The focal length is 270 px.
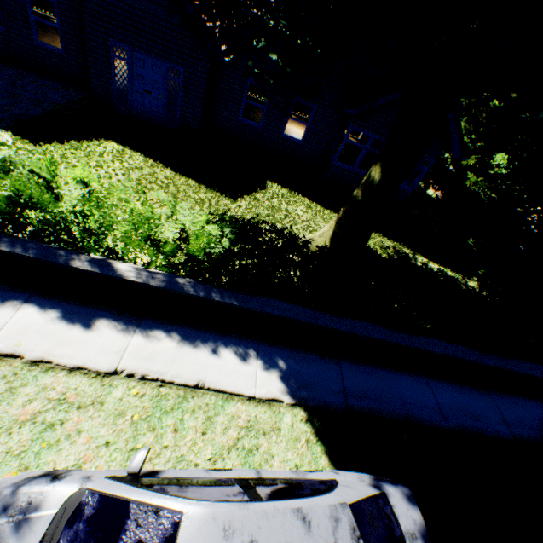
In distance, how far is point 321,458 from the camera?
4309 millimetres

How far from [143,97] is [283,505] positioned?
13069 millimetres

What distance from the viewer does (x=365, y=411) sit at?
513cm

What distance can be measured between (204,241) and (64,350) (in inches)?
106

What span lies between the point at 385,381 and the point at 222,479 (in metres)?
4.17

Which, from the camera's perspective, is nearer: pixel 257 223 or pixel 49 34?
pixel 257 223

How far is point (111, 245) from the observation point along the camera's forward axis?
602 cm

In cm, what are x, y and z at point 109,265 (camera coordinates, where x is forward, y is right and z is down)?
(462, -275, -10)

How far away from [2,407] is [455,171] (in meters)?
19.2

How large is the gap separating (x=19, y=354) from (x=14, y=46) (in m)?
13.4

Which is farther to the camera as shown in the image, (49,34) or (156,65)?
(49,34)

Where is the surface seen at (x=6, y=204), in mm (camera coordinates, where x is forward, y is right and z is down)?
(4074, -3967, -1011)

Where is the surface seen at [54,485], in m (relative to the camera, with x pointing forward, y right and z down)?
(2.46, -1.95, 1.93)

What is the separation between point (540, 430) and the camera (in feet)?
20.4

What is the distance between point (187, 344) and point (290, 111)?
10907mm

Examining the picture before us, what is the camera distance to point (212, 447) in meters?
3.93

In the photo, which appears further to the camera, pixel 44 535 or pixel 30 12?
pixel 30 12

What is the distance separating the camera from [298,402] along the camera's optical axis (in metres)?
4.82

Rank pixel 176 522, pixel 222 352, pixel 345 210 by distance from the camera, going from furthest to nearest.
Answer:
pixel 345 210, pixel 222 352, pixel 176 522

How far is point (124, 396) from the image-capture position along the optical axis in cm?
401

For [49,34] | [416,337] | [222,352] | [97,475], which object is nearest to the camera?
[97,475]

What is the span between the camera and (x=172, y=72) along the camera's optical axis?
17.5m

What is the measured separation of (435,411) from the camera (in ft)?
18.6
